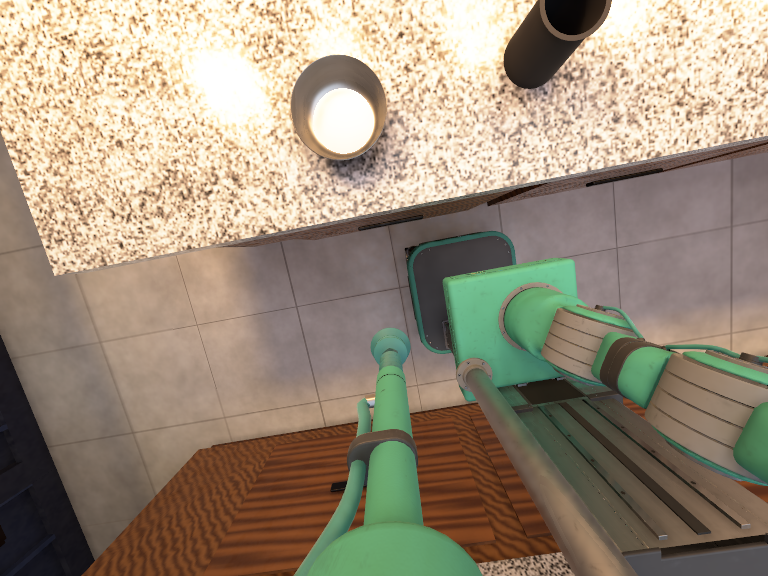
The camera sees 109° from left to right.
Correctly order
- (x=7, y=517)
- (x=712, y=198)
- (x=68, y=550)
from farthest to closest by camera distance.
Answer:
1. (x=68, y=550)
2. (x=7, y=517)
3. (x=712, y=198)

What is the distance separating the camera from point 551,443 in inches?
20.14

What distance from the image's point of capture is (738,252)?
4.886 feet

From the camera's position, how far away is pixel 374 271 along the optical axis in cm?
153.9

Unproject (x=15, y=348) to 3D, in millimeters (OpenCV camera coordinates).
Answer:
(-2207, 362, 1648)

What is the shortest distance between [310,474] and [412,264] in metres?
1.10

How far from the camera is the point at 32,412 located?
5.612ft

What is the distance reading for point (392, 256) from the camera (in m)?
1.52

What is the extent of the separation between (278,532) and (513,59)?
5.229 ft

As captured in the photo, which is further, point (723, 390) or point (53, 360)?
point (53, 360)

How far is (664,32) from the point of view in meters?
0.53

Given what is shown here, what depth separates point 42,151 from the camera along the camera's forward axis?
58.8 centimetres

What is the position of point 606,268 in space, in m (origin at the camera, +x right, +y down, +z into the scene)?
(1.225, -0.107, 1.515)

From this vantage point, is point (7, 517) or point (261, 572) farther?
point (7, 517)

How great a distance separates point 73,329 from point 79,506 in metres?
1.23

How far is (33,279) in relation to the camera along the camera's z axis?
5.183 ft

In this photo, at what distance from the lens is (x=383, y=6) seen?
535 millimetres

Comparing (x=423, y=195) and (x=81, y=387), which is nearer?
(x=423, y=195)

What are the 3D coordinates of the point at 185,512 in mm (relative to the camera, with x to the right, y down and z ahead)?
(-890, 1007, 1234)

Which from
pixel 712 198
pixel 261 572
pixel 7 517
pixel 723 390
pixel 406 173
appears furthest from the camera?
pixel 7 517

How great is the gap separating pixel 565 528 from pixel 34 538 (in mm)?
2971

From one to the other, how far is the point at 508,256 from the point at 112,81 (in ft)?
4.43

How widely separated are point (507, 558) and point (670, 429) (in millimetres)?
868
